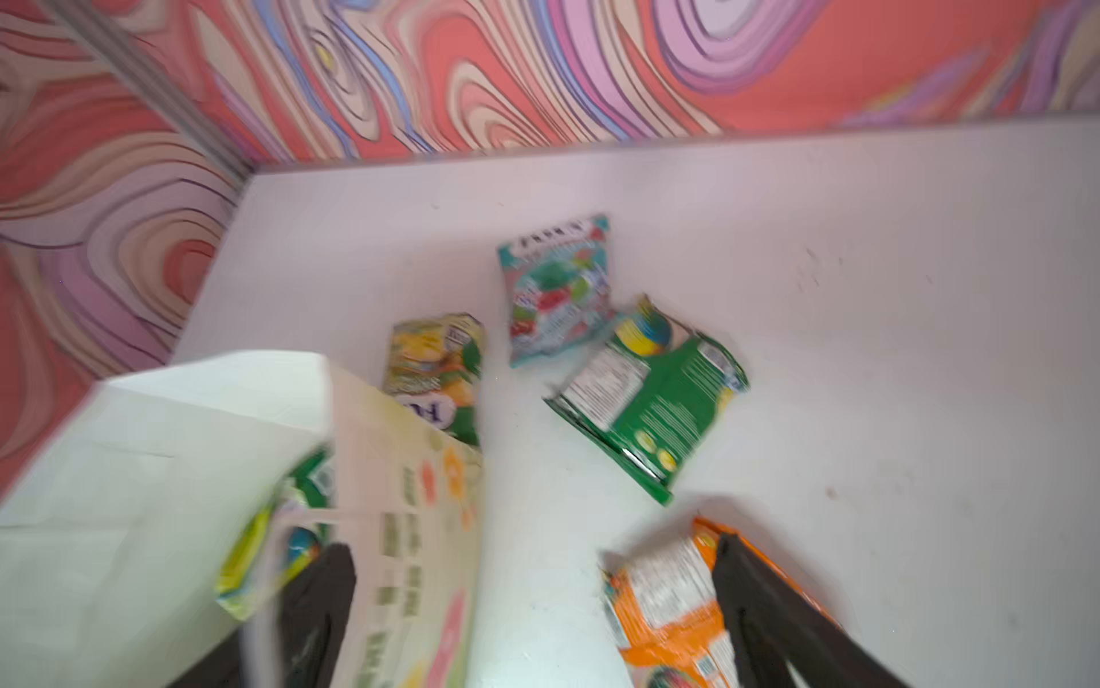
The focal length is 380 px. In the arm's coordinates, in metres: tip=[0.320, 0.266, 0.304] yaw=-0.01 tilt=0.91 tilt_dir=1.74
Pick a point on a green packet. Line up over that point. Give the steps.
Green packet: at (647, 397)
Going straight down, the gripper lands at: (593, 535)
Offset right in the image: about 0.060 m
Offset up in the image: about 0.108 m
Image right, in the arm's axes = (cos(yaw), sin(yaw)) = (cos(-0.01), sin(-0.01)) = (1.000, -0.010)
Image up, in the arm's axes = (-sin(yaw), cos(yaw)) = (0.010, 1.000)
Move = offset right * image right + offset up * image up = 0.060 * (1.000, -0.010) + 0.108 * (0.010, 1.000) = (0.061, 0.107) m
New position = tip + move = (0.320, 0.266) + (0.061, 0.107) = (0.381, 0.373) m
Length of the move = sqrt(0.061^2 + 0.107^2) = 0.123 m
Already lined up (within 0.02 m)? 0.123 >= 0.02, so no
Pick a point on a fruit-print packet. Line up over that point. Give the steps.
Fruit-print packet: at (556, 261)
Going straight down, the gripper lands at: (593, 535)
Offset right in the image: about -0.020 m
Offset up in the image: about 0.254 m
Image right, in the arm's axes = (cos(yaw), sin(yaw)) = (cos(-0.01), sin(-0.01)) = (1.000, -0.010)
Image up, in the arm's axes = (-sin(yaw), cos(yaw)) = (0.010, 1.000)
Move = offset right * image right + offset up * image up = -0.020 * (1.000, -0.010) + 0.254 * (0.010, 1.000) = (-0.017, 0.254) m
New position = tip + move = (0.320, 0.266) + (-0.017, 0.254) = (0.303, 0.520) m
Length of the move = sqrt((-0.017)^2 + 0.254^2) = 0.255 m
Already lined up (within 0.02 m)? 0.255 >= 0.02, so no
